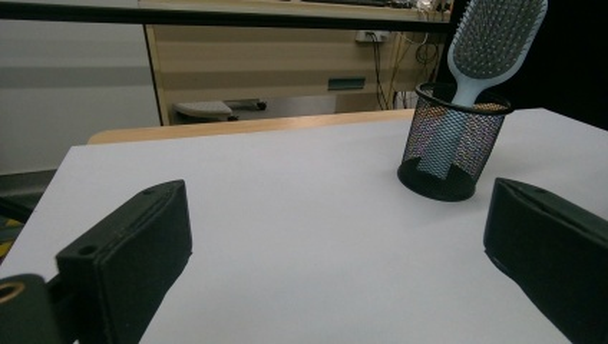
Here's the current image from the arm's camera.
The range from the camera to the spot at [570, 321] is 0.068 meters.
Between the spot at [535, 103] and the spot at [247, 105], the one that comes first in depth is the spot at [535, 103].
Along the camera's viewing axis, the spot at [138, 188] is 0.298 meters out.
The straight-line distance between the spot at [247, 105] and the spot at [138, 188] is 1.974 meters.
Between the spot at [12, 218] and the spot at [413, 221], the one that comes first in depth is the spot at [413, 221].
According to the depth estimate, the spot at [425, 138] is 0.306 meters from the camera.
